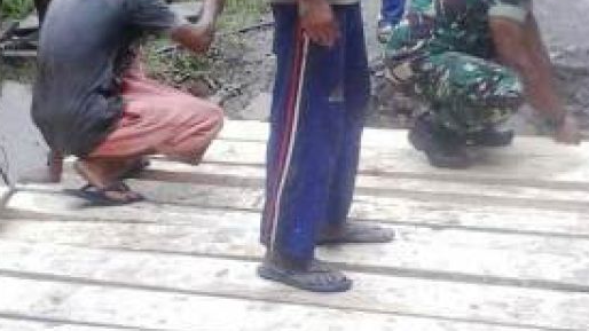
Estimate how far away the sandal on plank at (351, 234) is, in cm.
434.0
